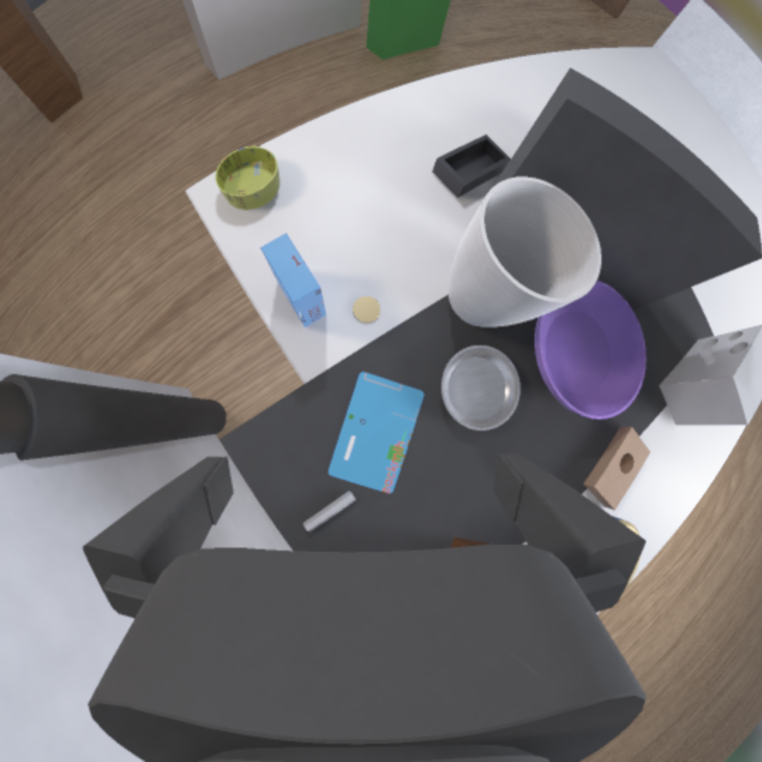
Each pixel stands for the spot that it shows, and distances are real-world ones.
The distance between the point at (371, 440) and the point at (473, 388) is 9.3cm.
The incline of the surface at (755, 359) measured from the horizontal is 0 degrees.
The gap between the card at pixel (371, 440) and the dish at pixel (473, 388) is 1.5cm.
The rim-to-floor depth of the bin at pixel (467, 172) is 1.7cm.
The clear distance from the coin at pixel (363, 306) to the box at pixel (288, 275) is 2.1cm.
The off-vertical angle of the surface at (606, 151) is 0 degrees.
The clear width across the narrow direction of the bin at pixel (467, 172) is 2.8cm.
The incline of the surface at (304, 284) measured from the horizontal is 1 degree.
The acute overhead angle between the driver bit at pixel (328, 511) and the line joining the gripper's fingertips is 36 degrees.
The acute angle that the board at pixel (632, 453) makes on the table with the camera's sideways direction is 48 degrees.
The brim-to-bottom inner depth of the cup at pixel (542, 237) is 11.8cm.
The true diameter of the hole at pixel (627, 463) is 2.0cm.
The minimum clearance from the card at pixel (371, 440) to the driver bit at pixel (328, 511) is 0.8cm.
